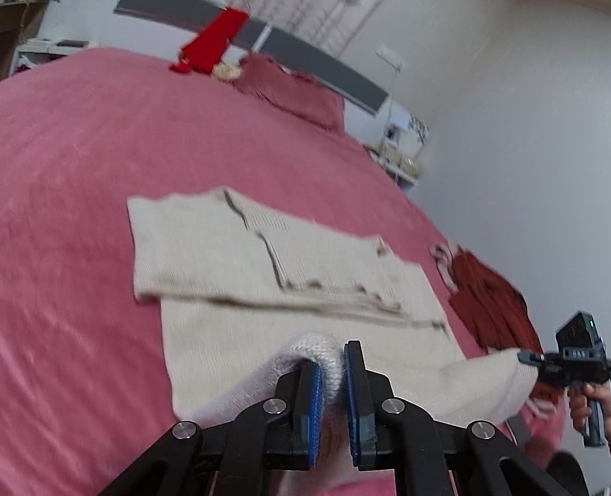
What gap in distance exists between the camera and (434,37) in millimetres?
1515

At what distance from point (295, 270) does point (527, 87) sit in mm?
1928

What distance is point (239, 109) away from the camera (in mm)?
959

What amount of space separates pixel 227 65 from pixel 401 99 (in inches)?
46.34

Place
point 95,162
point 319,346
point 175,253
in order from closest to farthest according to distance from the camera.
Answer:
point 319,346
point 175,253
point 95,162

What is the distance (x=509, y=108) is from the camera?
1349mm

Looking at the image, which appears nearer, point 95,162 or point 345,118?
point 95,162

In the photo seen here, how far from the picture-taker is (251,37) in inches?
52.01

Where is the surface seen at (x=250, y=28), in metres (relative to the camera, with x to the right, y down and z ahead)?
(-0.336, -1.234, 1.288)

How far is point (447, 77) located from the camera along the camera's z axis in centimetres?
172.6

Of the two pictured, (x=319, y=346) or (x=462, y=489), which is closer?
(x=462, y=489)

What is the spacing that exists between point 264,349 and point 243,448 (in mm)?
195

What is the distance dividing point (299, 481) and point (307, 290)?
230 mm

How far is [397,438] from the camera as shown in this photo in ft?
0.208

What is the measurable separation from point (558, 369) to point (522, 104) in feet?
5.661

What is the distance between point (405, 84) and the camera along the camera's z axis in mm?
1727

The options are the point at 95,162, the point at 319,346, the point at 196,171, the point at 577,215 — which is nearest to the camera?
the point at 319,346

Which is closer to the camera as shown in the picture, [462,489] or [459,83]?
[462,489]

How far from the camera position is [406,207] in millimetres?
1058

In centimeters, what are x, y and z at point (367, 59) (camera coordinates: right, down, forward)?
(36.0, -121.7, 157.5)

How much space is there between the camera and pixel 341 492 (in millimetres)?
183

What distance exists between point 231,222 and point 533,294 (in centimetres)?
139.6

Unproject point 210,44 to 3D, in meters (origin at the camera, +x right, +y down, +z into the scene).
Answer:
(-0.519, -1.078, 1.217)
